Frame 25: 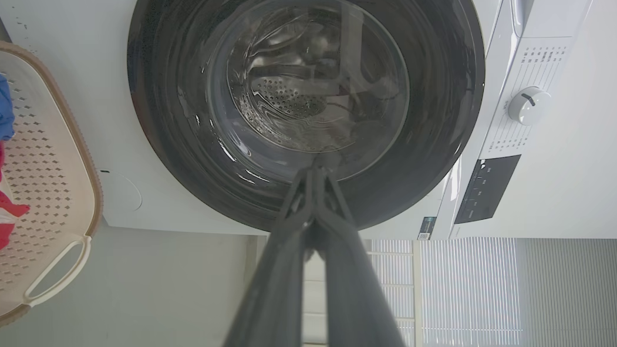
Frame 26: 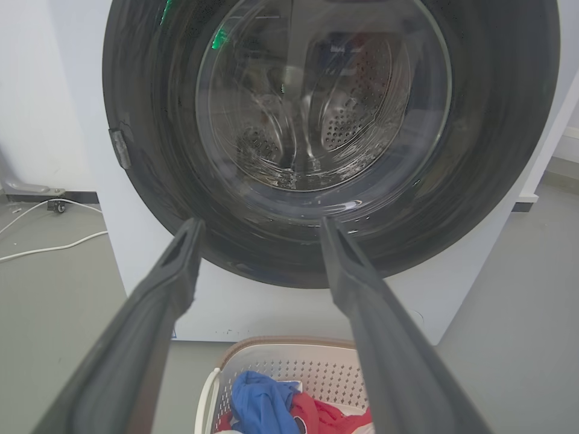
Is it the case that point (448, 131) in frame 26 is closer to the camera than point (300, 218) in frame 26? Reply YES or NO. YES.
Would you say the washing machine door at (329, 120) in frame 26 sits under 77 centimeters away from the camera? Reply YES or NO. YES.
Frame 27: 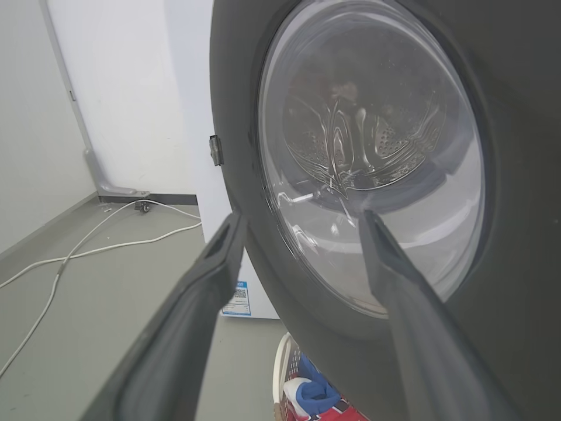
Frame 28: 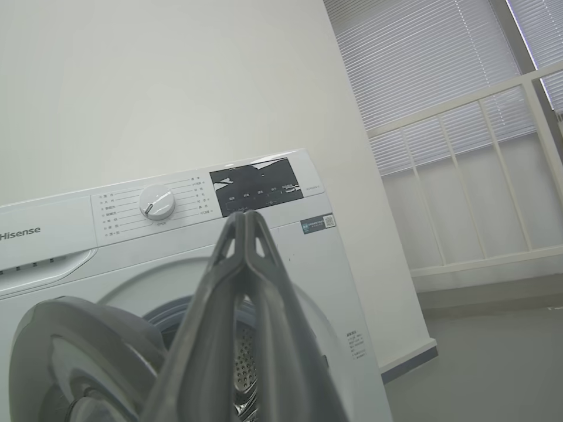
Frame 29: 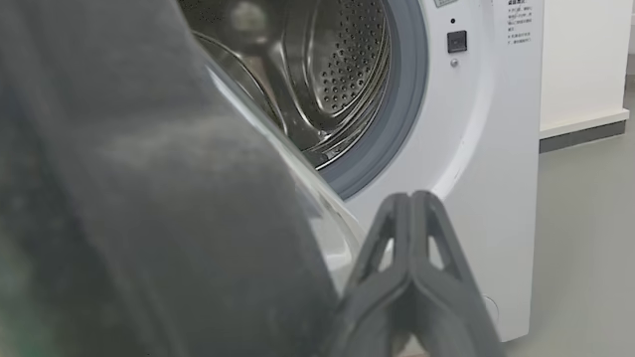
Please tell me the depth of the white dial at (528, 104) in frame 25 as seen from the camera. Approx. 41.6 centimeters.
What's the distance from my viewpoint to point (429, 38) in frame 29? Approx. 49.9 centimeters.
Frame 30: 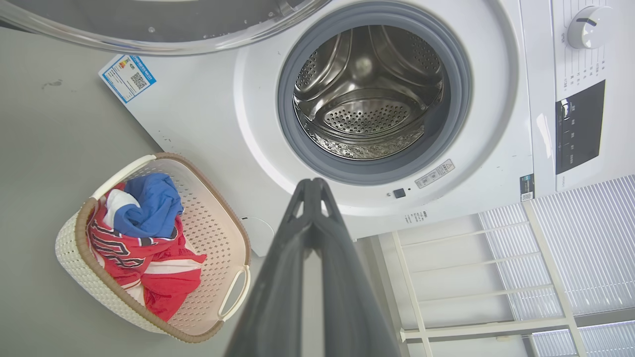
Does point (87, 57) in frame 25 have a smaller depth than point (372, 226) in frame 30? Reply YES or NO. YES.
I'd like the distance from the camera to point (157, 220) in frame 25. Approx. 63.1 centimeters.
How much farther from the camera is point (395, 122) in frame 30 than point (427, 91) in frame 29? 31.1 centimeters.
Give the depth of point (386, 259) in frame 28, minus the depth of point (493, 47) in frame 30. 90.9 centimeters.
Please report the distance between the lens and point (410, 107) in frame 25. Approx. 42.2 centimeters.
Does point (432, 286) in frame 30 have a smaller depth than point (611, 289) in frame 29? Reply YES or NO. NO.
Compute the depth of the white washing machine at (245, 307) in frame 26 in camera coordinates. Approx. 53.8 centimeters.
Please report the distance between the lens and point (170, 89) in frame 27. Approx. 102.2 centimeters.
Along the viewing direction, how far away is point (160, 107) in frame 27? Approx. 107.4 centimeters.
